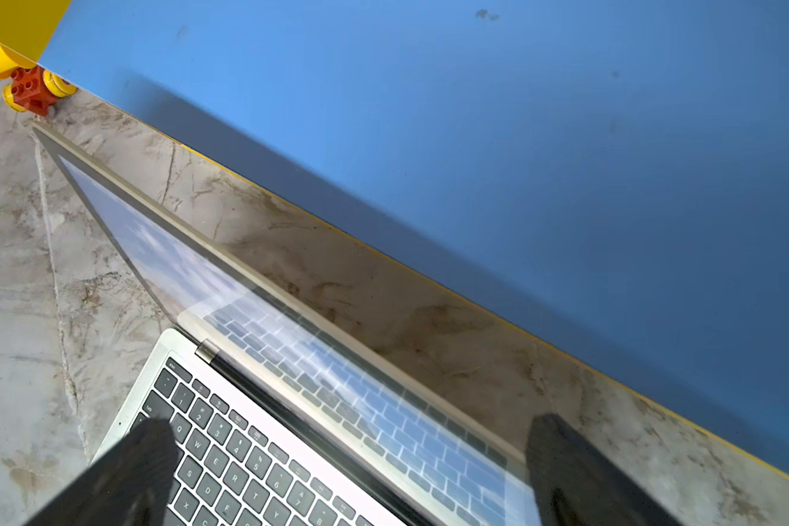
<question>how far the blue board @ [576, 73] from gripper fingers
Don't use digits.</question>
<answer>One hundred fifty-one millimetres.</answer>
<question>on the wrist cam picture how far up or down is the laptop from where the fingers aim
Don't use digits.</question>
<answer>One hundred ninety-two millimetres down.</answer>
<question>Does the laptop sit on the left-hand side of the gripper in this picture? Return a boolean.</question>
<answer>True</answer>
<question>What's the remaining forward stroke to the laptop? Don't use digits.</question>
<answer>One hundred thirteen millimetres.</answer>
